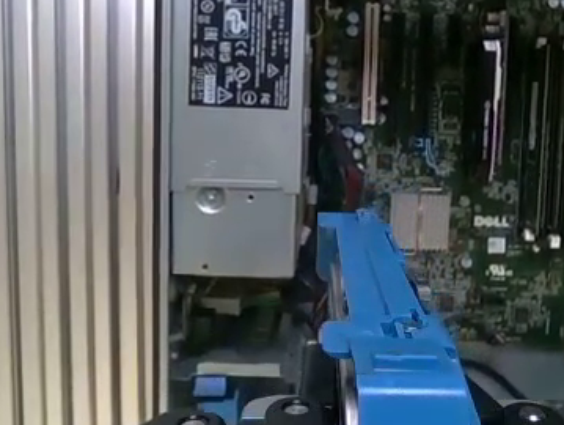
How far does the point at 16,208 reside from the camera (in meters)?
0.513

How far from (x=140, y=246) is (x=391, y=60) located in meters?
0.245

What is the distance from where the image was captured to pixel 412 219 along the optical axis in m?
0.454

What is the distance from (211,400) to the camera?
13.64 inches

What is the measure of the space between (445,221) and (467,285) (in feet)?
0.186

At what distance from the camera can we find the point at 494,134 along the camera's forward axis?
0.380 metres

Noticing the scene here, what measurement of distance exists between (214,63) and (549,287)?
315 mm

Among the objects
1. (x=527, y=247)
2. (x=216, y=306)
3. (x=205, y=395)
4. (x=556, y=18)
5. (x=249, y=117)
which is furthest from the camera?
(x=527, y=247)

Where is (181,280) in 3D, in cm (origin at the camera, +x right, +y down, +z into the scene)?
(-5.3, 3.6, 34.2)

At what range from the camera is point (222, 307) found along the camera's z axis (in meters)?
0.392

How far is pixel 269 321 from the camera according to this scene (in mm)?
421

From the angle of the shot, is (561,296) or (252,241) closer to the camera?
(252,241)

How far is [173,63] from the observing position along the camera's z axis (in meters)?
0.312

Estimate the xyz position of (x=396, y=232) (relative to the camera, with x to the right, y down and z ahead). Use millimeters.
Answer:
(85, 14, 456)

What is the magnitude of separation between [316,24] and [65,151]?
0.224 meters

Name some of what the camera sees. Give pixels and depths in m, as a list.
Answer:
- motherboard (550, 109): 0.443 m

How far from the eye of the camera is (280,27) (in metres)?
0.306

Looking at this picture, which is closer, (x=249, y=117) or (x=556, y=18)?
(x=249, y=117)
